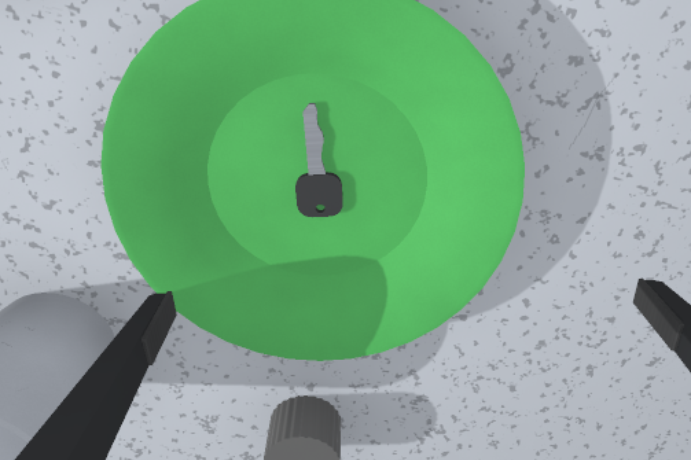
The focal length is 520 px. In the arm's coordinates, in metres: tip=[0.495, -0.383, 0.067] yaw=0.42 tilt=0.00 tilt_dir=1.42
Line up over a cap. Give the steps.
Cap: pixel (304, 442)
Spot straight below the gripper: (381, 144)
Error right in the picture ~ -0.039 m
Error up in the picture ~ -0.144 m
Picture right, in the arm's axes = (cos(yaw), sin(yaw)) = (cos(0.42), sin(0.42)) = (0.913, 0.408)
Picture up, in the arm's axes = (-sin(yaw), cos(yaw)) = (-0.408, 0.913)
Move = error right * picture right + error up * picture up = -0.039 * (0.913, 0.408) + (-0.144) * (-0.408, 0.913) = (0.023, -0.147) m
Goal = tip + move = (0.495, -0.383) + (0.023, -0.147) = (0.518, -0.530) m
Length of the move = sqrt(0.023**2 + (-0.147)**2) = 0.149 m
Lined up to begin with (within 0.02 m)? 0.149 >= 0.02, so no
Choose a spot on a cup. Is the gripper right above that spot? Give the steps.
Cup: pixel (2, 389)
Spot straight below the gripper: (381, 144)
Error right in the picture ~ -0.137 m
Error up in the picture ~ -0.067 m
Picture right, in the arm's axes = (cos(yaw), sin(yaw)) = (cos(0.42), sin(0.42)) = (0.913, 0.408)
Picture up, in the arm's axes = (-sin(yaw), cos(yaw)) = (-0.408, 0.913)
Move = error right * picture right + error up * picture up = -0.137 * (0.913, 0.408) + (-0.067) * (-0.408, 0.913) = (-0.098, -0.117) m
Goal = tip + move = (0.495, -0.383) + (-0.098, -0.117) = (0.397, -0.500) m
Length of the move = sqrt((-0.098)**2 + (-0.117)**2) = 0.153 m
Lined up (within 0.02 m)? 0.153 >= 0.02, so no
